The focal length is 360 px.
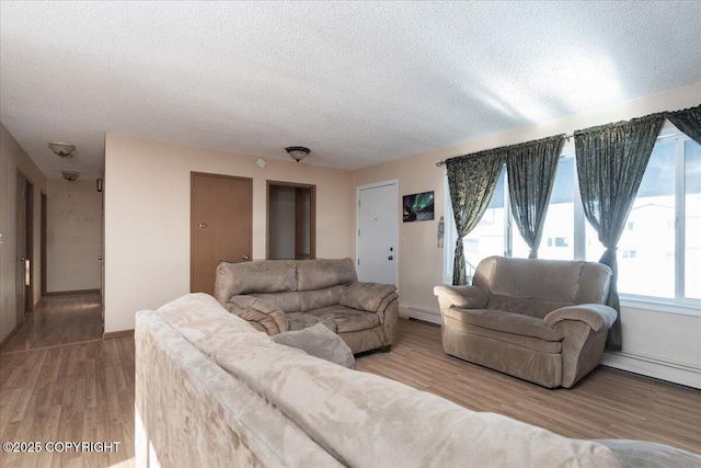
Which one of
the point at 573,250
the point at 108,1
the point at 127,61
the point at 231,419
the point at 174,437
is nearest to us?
the point at 231,419

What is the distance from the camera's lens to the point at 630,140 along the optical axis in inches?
131

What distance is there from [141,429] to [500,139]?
14.7 feet

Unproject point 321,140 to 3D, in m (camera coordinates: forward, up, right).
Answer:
(4.74, 1.23, -0.38)

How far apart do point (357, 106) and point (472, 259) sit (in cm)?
257

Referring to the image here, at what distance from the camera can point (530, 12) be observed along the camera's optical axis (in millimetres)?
2096

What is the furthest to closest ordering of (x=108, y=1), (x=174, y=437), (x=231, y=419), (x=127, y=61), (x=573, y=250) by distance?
(x=573, y=250) > (x=127, y=61) > (x=108, y=1) > (x=174, y=437) > (x=231, y=419)

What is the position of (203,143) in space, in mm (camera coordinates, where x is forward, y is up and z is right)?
(4883, 1239, -2007)

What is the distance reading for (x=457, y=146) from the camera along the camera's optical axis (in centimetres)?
493

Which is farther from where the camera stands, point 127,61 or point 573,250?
point 573,250

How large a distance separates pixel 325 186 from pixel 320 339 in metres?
5.05

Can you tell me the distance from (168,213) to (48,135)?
5.38ft

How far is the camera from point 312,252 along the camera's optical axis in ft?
20.6

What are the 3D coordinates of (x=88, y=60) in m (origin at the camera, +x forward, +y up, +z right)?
(2.62, 1.26, -1.91)

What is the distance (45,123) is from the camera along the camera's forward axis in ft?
13.0

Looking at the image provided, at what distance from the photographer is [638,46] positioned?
246cm

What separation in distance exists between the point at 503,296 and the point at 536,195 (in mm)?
1181

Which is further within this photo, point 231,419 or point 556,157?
point 556,157

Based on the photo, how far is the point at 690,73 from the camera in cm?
285

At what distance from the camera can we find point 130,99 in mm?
3320

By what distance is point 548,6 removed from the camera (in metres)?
2.04

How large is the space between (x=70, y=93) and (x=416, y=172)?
4.21 m

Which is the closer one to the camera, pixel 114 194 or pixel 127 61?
pixel 127 61
